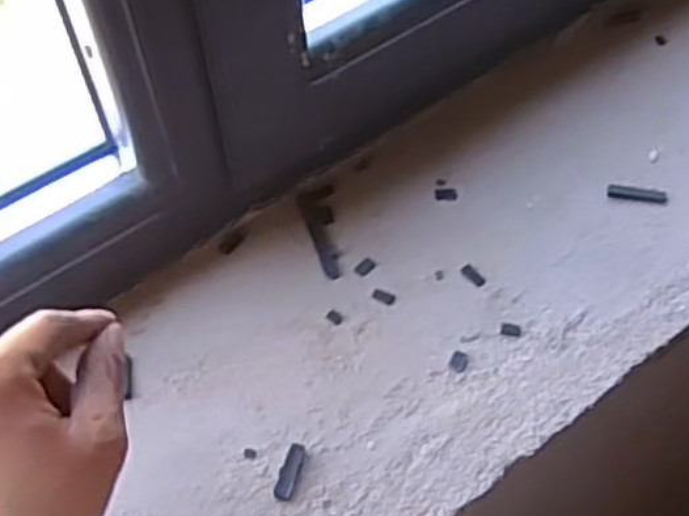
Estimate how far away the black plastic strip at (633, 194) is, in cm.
58.8
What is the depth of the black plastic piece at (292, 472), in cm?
47.4
